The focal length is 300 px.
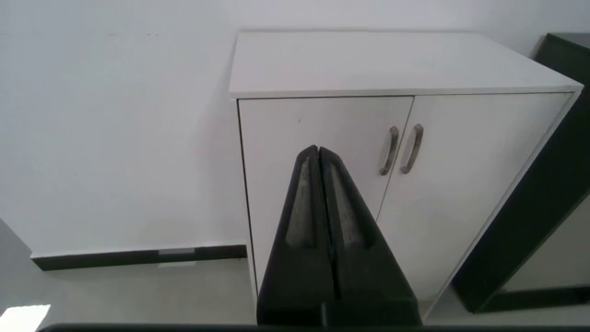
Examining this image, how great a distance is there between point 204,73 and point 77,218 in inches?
27.61

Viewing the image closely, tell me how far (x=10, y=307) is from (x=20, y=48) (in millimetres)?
949

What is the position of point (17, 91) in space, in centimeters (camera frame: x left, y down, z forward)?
(65.7, -18.3, 69.4)

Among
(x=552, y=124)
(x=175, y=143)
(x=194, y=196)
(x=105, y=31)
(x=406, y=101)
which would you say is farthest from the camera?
(x=194, y=196)

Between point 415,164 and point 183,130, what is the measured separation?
60.1 centimetres

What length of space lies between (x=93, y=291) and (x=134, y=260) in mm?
167

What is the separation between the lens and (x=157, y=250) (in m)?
1.149

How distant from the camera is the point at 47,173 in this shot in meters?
0.854

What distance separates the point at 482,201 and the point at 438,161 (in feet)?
0.674

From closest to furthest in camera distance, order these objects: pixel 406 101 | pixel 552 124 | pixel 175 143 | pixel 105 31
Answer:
1. pixel 406 101
2. pixel 552 124
3. pixel 105 31
4. pixel 175 143

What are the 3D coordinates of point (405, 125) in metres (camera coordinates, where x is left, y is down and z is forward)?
(-0.182, -0.071, 0.490)

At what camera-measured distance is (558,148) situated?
2.404 ft

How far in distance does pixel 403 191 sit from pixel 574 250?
2.369 ft

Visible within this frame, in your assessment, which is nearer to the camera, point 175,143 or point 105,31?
point 105,31

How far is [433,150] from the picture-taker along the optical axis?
540 mm

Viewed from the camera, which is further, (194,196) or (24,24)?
(194,196)

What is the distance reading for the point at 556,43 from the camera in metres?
0.734

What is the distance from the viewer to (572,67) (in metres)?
0.694

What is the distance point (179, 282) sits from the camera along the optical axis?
114.2 cm

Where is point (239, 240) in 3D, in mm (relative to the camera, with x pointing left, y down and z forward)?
(220, 283, 1179)

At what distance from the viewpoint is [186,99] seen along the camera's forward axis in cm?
76.0

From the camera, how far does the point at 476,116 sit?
501mm

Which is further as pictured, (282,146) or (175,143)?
(175,143)
